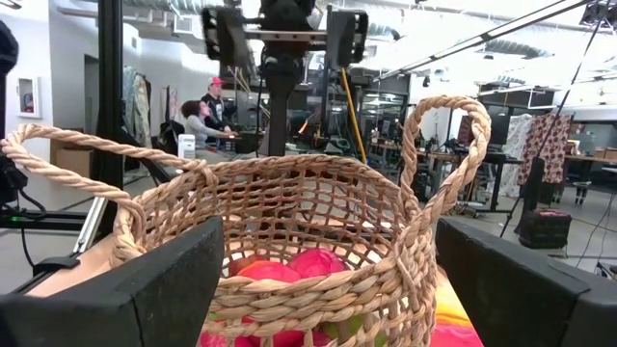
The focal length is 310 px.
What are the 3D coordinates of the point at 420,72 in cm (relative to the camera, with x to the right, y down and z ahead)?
(205.4, -184.7, 558.2)

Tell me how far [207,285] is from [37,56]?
6.259m

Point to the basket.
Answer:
[289,201]

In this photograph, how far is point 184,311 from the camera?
7.8cm

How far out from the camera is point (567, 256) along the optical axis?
3.145m

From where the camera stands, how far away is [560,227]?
3.434 meters

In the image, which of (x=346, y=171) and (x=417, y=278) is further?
(x=346, y=171)

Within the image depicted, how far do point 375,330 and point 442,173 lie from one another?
5.641 metres

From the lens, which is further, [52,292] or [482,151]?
[52,292]

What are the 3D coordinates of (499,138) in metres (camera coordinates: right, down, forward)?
(2.829, -0.548, 4.537)

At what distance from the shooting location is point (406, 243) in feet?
0.521

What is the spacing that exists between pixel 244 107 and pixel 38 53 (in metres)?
3.275

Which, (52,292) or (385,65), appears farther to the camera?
(385,65)

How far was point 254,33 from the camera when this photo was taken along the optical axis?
333mm

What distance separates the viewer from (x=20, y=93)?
184.30 inches

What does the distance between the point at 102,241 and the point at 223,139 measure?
3.513 meters

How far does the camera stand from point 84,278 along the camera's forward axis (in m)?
0.518

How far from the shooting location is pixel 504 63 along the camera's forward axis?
17.800 ft
